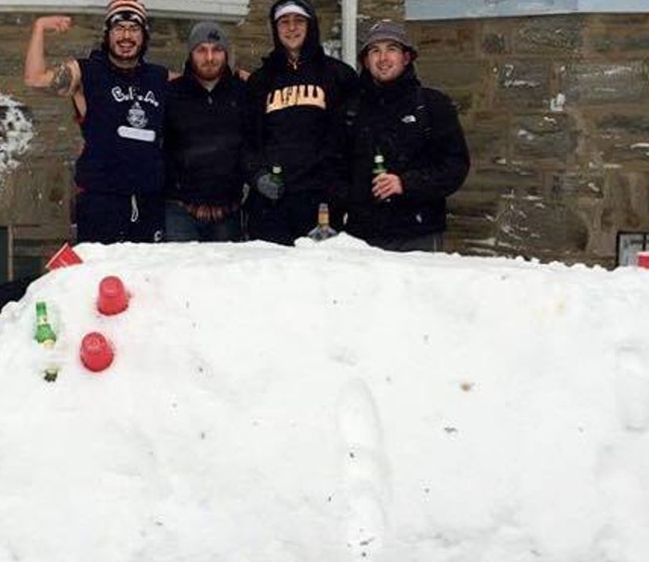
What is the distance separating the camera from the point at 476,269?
158 inches

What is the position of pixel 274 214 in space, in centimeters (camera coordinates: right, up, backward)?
(-24, 33, -584)

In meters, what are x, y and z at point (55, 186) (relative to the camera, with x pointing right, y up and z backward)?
(-1.68, 0.59, -7.50)

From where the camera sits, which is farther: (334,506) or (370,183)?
(370,183)

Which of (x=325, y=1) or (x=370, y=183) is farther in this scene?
(x=325, y=1)

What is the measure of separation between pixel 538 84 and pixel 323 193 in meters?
2.10

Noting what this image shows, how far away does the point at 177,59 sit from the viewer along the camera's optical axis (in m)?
7.71

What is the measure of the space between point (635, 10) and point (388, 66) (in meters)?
2.24

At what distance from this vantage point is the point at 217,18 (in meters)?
7.96

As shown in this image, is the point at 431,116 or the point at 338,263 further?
the point at 431,116

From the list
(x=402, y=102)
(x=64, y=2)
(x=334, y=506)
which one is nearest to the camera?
(x=334, y=506)

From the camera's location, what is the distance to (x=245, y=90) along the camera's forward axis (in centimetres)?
585

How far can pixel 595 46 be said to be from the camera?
7.09 metres

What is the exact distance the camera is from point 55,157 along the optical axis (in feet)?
24.5

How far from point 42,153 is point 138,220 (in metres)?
1.85

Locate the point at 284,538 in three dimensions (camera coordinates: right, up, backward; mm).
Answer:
(-119, -765, -3525)

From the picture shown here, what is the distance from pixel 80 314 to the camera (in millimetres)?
3900

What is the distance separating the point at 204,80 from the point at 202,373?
2431mm

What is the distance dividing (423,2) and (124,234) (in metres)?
3.03

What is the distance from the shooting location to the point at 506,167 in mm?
7438

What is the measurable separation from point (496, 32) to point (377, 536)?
15.4 ft

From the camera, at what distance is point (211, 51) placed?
18.7 feet

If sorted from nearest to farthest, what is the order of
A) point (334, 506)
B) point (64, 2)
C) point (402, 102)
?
point (334, 506) → point (402, 102) → point (64, 2)
